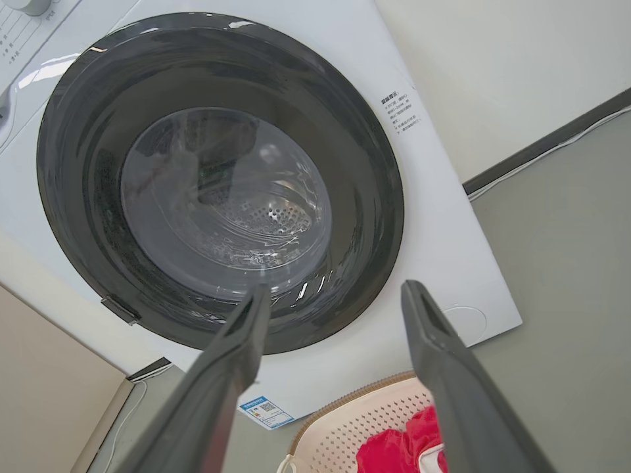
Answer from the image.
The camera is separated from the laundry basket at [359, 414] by 53.9 cm.
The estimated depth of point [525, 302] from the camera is 60.5 cm.
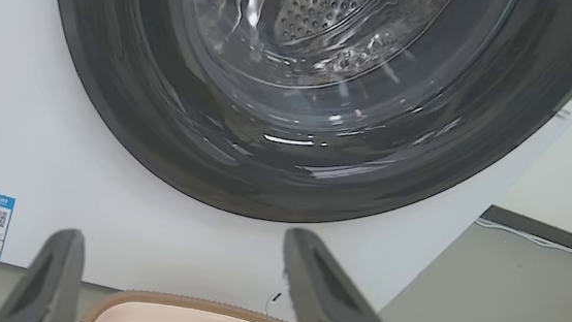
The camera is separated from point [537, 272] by 131.1 cm.
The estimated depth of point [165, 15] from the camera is 43.6 cm.
